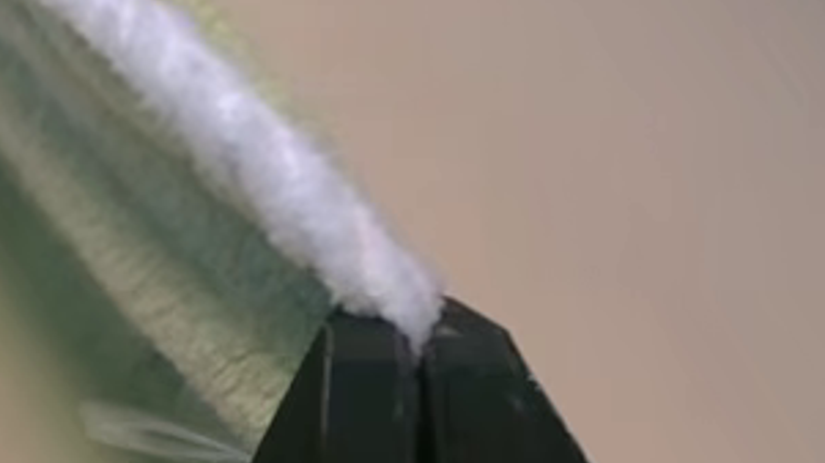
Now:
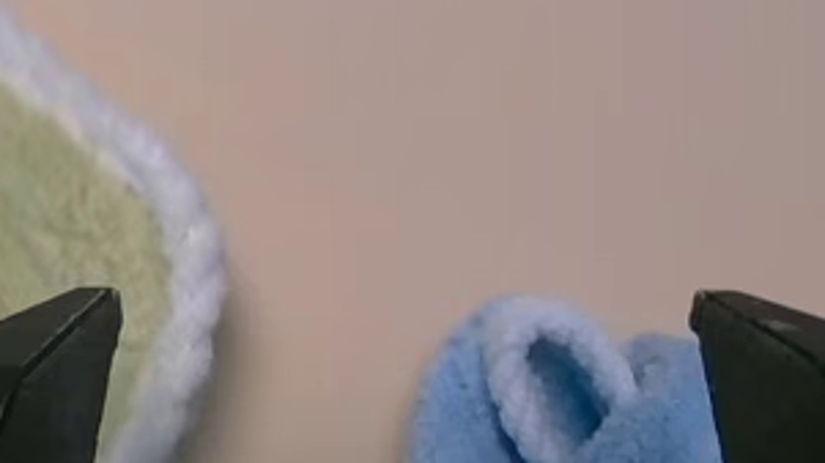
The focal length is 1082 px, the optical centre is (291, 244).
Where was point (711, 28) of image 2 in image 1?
hidden
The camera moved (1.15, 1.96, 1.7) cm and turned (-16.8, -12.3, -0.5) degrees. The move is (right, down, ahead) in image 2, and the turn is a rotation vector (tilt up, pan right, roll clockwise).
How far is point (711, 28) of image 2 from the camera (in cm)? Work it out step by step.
Same point in image 1: hidden, so can't triangulate
Depth by eye ≈ 29.3 cm
